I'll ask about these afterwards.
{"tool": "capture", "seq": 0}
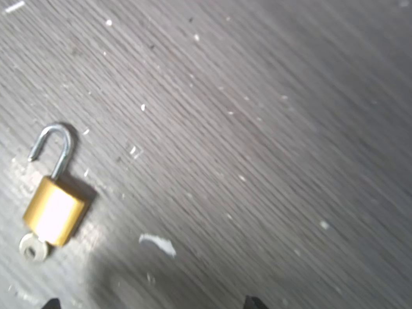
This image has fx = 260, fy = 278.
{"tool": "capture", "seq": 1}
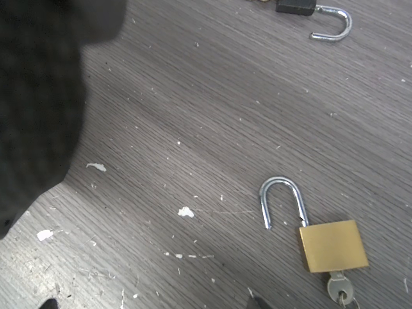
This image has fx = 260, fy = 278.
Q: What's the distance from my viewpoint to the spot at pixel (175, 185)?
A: 19.5 cm.
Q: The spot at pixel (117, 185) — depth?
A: 19.1 cm.
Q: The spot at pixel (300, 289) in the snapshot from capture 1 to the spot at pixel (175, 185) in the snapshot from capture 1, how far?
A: 10.4 cm.
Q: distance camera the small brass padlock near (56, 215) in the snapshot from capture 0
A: 9.5 cm.
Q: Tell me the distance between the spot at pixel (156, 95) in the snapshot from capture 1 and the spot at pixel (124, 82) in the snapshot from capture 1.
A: 3.1 cm.
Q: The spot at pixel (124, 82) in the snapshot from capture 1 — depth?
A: 21.5 cm.
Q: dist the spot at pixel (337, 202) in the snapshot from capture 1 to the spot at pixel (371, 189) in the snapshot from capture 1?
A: 2.5 cm.
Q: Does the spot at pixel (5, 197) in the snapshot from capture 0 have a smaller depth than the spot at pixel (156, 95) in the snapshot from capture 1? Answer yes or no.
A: Yes.
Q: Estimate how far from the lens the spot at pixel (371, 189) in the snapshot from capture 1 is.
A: 20.9 cm.
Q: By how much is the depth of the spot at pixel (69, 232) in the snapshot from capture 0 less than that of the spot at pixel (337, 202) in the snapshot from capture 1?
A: 10.6 cm.
